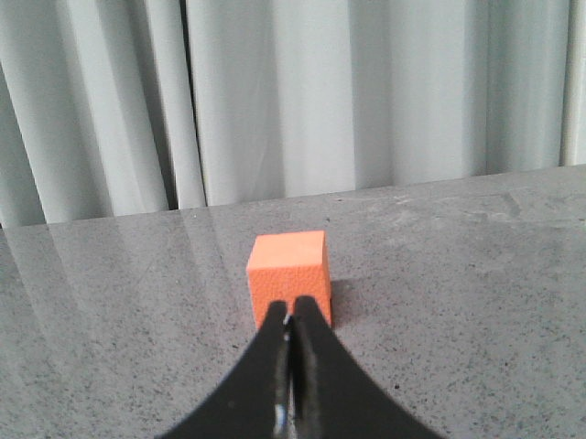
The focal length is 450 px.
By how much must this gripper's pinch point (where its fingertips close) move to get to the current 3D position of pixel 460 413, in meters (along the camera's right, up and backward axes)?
(0.095, -0.087, -0.146)

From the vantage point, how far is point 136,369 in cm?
34.0

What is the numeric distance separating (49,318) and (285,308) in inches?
15.93

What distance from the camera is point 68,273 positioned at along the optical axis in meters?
0.53

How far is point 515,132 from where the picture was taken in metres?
0.67

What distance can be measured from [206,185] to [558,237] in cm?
46.3

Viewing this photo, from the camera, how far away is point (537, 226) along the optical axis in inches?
19.16

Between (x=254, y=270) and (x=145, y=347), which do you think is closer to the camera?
(x=254, y=270)

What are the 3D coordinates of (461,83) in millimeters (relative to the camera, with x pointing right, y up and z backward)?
(238, 174, -629)

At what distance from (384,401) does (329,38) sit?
1.971ft

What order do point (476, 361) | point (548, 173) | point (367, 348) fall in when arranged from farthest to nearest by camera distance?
point (548, 173) > point (367, 348) > point (476, 361)

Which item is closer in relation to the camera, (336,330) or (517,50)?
(336,330)

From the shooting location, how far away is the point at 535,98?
64.3cm

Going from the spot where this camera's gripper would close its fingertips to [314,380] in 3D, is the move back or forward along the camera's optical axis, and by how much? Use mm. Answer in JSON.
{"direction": "back", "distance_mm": 40}

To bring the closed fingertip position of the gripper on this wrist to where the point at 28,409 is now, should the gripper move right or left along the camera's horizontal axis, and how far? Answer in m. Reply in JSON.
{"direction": "left", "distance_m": 0.184}

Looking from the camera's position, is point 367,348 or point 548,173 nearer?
point 367,348

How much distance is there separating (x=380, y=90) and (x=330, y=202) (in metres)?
0.18

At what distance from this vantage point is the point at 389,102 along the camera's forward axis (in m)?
0.66

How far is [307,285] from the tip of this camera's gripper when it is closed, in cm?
22.3

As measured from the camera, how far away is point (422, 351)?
31.8 cm

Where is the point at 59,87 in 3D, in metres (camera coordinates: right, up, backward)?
(-0.340, 0.180, -0.673)

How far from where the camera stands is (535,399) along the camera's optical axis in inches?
10.47

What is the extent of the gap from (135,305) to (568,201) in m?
0.50

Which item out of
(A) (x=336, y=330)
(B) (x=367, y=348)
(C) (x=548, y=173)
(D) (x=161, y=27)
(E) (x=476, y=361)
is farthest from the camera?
(C) (x=548, y=173)

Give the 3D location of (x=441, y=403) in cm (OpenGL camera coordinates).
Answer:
(9.1, -11.7, -27.2)

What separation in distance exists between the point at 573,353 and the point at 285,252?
0.21 metres

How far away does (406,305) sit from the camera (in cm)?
37.4
